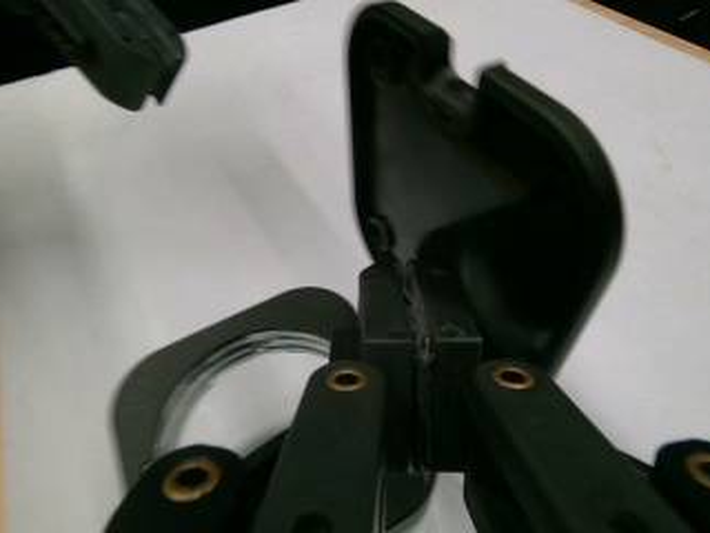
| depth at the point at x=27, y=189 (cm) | 32.0 |
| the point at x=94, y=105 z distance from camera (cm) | 37.9 |
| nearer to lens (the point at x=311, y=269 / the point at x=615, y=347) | point at x=615, y=347 |
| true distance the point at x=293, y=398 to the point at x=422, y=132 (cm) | 15.5 |
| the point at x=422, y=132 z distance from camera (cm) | 8.9 |
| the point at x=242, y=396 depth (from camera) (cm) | 21.6 |
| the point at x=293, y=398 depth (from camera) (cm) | 21.4 |
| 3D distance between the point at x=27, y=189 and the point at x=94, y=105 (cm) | 9.7 |
